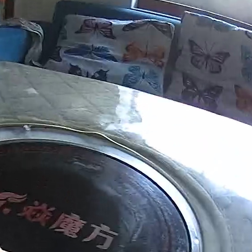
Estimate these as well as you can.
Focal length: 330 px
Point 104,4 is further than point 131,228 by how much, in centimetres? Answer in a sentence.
The difference in camera distance, point 104,4 minus point 131,228, is 162 cm.
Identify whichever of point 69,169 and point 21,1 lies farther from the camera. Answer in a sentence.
Given point 69,169 and point 21,1, the farther one from the lens is point 21,1.
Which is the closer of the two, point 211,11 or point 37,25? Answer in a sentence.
In the comparison between point 211,11 and point 37,25, the closer to the camera is point 37,25.
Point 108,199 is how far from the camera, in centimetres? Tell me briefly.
Judging by eye, point 108,199 is 27 cm from the camera.
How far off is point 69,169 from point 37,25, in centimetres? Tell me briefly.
The 3D distance between point 37,25 and point 69,169 comes to 160 cm.
